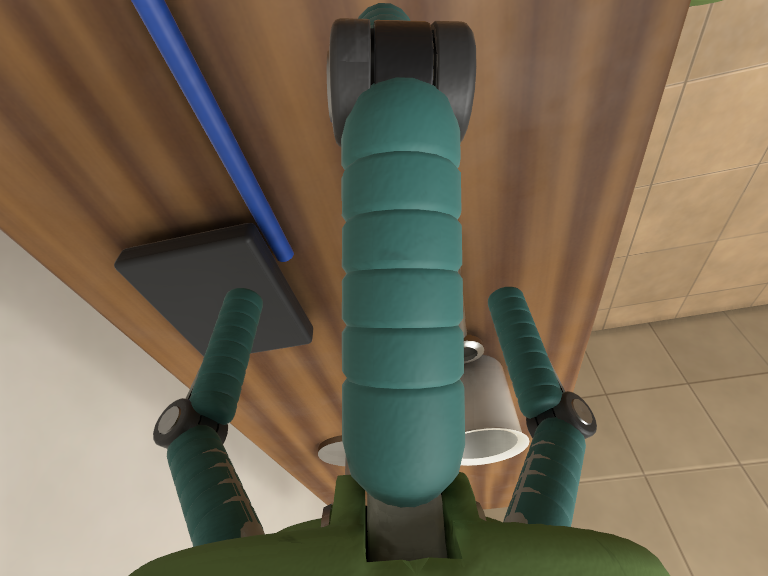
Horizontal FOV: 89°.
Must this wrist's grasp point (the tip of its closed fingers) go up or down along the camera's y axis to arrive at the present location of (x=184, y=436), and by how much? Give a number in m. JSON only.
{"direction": "down", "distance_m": 0.058}

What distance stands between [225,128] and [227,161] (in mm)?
17

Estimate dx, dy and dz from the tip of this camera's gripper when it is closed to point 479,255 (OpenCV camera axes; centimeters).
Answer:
(7.0, -0.6, 14.7)

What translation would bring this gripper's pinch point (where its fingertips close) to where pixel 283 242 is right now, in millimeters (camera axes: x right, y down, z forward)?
(-62, -12, 118)

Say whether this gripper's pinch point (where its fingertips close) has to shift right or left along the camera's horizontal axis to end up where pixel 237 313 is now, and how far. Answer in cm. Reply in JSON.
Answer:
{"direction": "left", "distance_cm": 4.9}

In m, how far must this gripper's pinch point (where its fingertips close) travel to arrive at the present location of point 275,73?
0.113

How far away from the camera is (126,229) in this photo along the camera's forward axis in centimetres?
24.7

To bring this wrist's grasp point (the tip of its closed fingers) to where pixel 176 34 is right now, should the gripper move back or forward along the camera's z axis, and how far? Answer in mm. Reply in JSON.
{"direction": "forward", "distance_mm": 35}

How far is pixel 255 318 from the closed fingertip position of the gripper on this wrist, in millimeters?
53

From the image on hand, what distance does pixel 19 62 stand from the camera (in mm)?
177

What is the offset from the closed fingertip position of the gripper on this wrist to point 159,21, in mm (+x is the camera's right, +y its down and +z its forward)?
(-90, -92, 29)

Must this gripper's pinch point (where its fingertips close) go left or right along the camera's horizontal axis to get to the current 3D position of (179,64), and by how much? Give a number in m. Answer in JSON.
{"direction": "left", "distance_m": 0.088}

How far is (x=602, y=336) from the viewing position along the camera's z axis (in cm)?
170.0

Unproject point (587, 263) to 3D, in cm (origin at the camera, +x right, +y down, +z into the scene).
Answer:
(15.1, -1.8, 28.8)

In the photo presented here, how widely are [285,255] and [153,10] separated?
5.36 inches

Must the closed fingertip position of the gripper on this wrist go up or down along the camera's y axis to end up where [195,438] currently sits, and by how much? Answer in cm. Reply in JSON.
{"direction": "down", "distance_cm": 5.8}

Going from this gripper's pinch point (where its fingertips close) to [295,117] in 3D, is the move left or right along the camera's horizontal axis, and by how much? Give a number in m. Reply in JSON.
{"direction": "left", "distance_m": 0.044}

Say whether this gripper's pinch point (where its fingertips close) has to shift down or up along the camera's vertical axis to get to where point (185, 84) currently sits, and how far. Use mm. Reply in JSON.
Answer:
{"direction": "up", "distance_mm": 76}

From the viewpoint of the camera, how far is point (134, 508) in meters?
0.487
